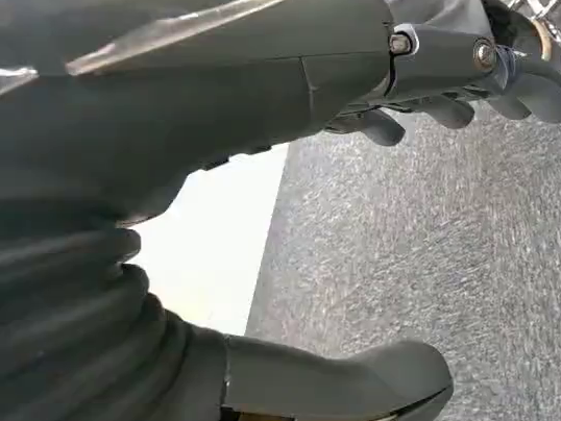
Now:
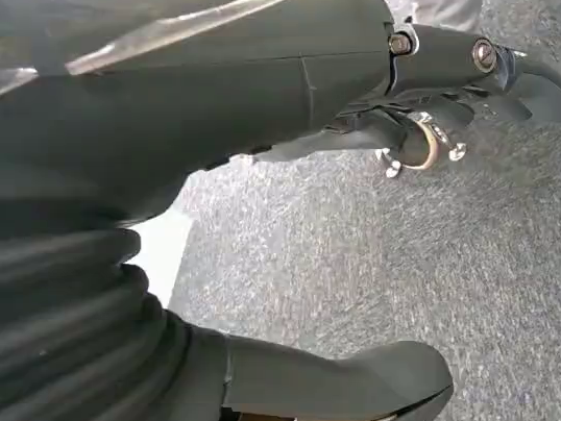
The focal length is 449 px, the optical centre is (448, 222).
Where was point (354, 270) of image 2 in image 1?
[450, 184]
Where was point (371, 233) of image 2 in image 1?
[470, 146]
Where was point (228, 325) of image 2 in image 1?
[326, 234]
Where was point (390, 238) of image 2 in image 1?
[490, 151]
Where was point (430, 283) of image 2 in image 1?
[534, 201]
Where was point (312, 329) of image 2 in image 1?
[406, 243]
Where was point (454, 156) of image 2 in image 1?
out of view
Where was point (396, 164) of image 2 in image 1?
hidden
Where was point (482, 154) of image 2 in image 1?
out of view
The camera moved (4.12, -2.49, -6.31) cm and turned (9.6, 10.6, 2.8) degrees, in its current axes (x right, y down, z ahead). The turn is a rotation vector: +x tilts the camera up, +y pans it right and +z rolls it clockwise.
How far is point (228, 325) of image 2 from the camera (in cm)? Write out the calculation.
Match in image 1: (326, 234)
Lens distortion: small
With the camera's turn undone = (326, 234) rotated by (-9.6, -10.6, -2.8) degrees = (230, 323)
Disparity in x = 230 − 228 = 2 px, too small to triangulate
Estimated depth ≈ 128.4 cm
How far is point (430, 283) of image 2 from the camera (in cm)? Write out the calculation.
Match in image 1: (534, 201)
Lens distortion: small
With the camera's turn undone = (534, 201) rotated by (-9.6, -10.6, -2.8) degrees = (451, 274)
Disparity in x = 451 − 430 = 21 px
Pixels from centre = 451 − 448 = 3 px
Depth = (focal length × move right − pixels from centre × move ahead) ÷ disparity = (449 × 4.12 − 3 × (-6.31)) ÷ 21 = (1849.88 − (-18.93)) ÷ 21 = 1868.81 ÷ 21 = 89.0 cm
